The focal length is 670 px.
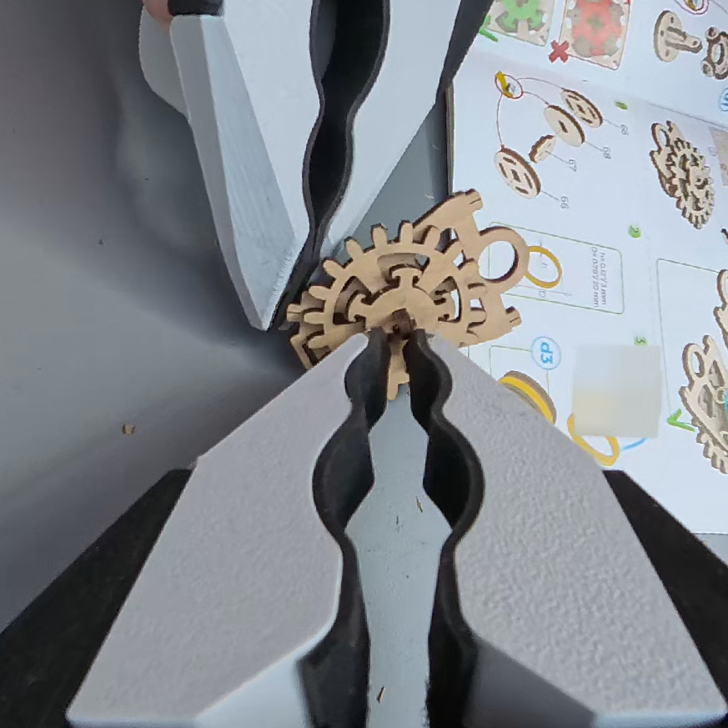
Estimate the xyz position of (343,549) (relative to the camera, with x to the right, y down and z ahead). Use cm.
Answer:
(-0.2, 2.3, 8.2)

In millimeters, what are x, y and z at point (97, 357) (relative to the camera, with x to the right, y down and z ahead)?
(-58, -1, 156)

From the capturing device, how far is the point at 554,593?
74 millimetres

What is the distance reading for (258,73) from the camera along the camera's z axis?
12.8cm

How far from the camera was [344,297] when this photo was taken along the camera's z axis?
155 mm

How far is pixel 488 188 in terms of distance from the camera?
0.660ft

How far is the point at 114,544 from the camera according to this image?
0.09 metres

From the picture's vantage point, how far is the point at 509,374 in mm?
187

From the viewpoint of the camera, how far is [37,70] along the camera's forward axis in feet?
0.57

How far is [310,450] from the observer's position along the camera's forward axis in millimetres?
99

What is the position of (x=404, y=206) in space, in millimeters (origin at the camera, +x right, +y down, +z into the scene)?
(13, -44, 195)

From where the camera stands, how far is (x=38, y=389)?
0.15 meters
